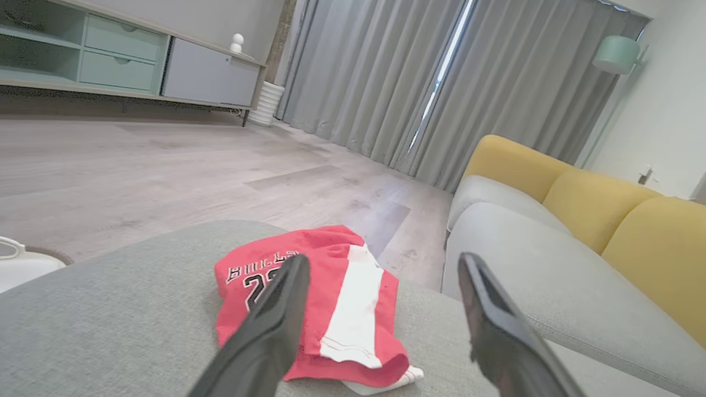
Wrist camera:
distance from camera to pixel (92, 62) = 1.75 m
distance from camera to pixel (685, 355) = 0.63 m
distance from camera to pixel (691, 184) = 1.62 m
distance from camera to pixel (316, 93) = 3.98 m
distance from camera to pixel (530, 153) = 2.75 m
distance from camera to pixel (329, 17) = 3.83 m
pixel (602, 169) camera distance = 2.71 m
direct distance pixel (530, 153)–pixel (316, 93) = 2.22 m
